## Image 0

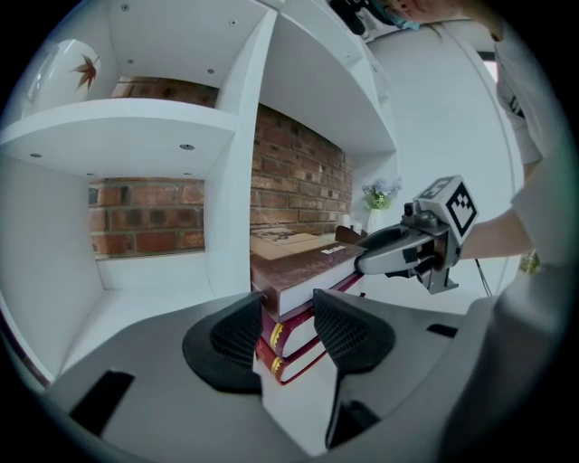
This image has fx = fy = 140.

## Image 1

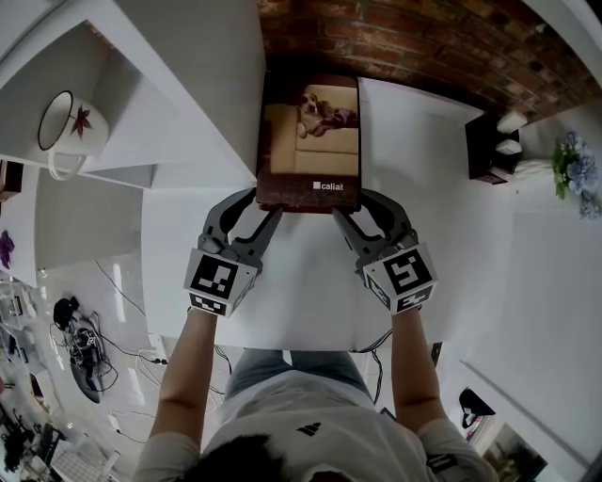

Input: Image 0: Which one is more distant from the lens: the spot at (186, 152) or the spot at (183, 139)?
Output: From the camera's viewpoint, the farther of the spot at (186, 152) and the spot at (183, 139) is the spot at (186, 152).
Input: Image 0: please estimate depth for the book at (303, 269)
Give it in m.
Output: The scene depth at the book at (303, 269) is 0.109 m.
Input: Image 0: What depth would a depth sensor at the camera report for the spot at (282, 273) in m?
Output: The distance between the lens and the spot at (282, 273) is 0.104 m.
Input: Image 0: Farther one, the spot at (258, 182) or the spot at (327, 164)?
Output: Of the spot at (258, 182) and the spot at (327, 164), the camera is farther from the spot at (327, 164).
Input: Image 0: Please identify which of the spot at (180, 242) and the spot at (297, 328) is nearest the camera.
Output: Looking at the spot at (180, 242) and the spot at (297, 328), what sits nearer the lens is the spot at (297, 328).
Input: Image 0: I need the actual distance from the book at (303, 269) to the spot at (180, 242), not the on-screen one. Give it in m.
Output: The actual distance between the book at (303, 269) and the spot at (180, 242) is close to 0.361 m.
